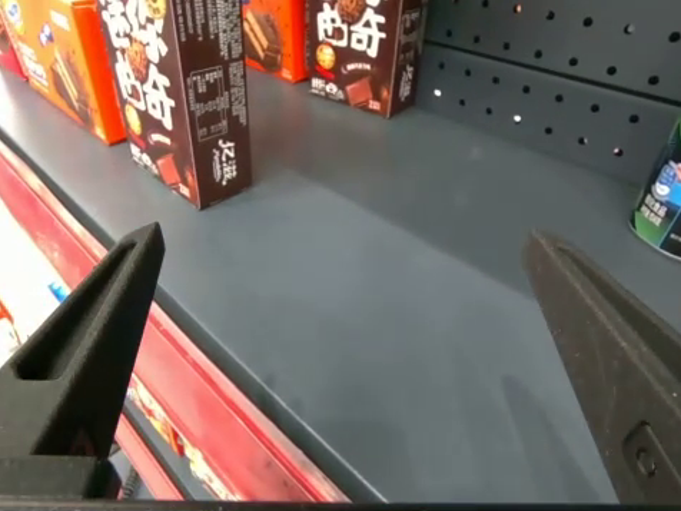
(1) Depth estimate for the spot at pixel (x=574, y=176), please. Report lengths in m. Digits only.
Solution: 0.379
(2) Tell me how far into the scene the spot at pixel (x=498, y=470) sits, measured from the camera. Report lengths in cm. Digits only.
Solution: 19.8
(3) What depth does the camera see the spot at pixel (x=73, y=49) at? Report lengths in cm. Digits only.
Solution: 34.8
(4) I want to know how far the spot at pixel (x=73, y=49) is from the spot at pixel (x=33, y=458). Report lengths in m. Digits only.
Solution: 0.384
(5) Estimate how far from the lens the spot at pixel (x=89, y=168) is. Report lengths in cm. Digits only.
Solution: 34.1
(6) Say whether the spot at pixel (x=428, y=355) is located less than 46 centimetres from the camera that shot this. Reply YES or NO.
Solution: YES
